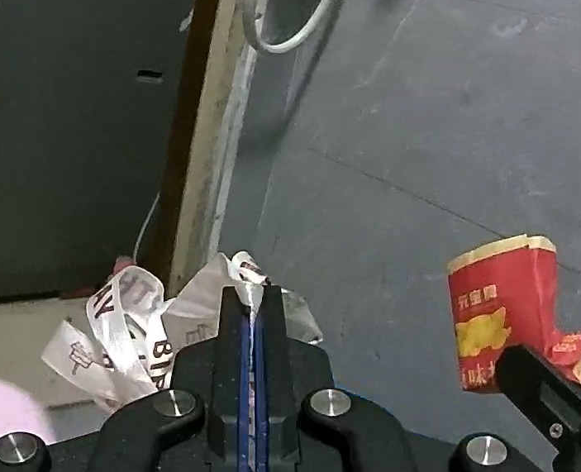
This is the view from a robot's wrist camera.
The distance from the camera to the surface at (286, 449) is 8 centimetres.
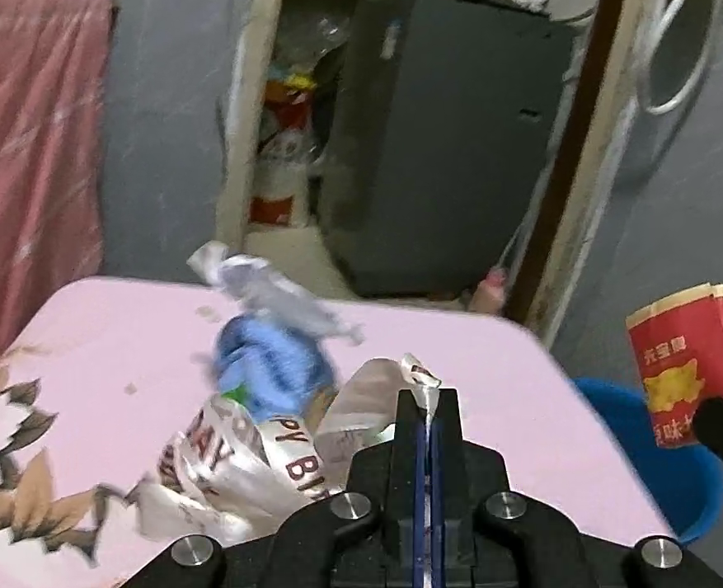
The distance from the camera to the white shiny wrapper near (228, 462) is 16 centimetres.
